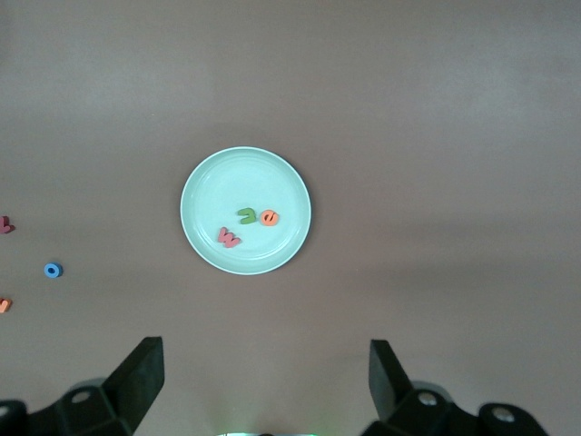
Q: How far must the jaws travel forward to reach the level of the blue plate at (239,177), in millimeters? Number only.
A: 388
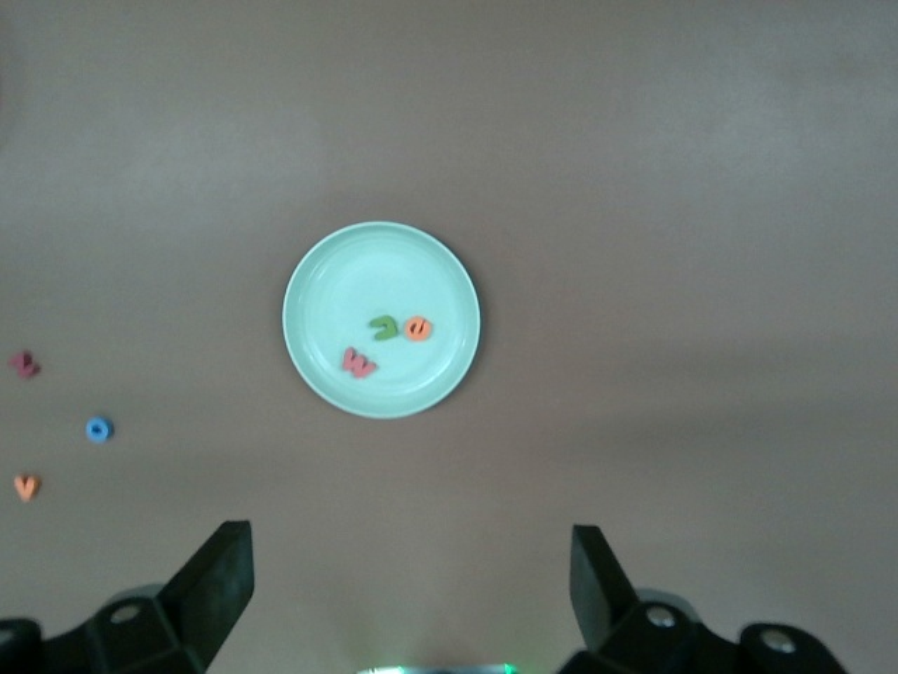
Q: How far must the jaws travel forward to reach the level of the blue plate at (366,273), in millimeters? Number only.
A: 402
